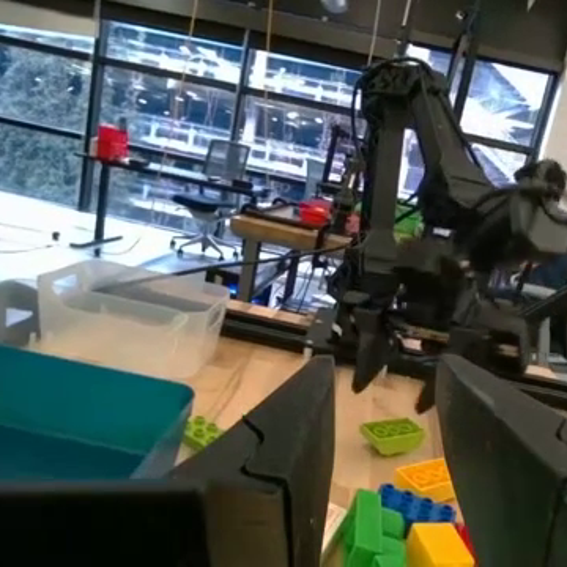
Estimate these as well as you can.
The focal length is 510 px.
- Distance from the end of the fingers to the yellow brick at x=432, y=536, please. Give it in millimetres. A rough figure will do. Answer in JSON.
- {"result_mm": 292}
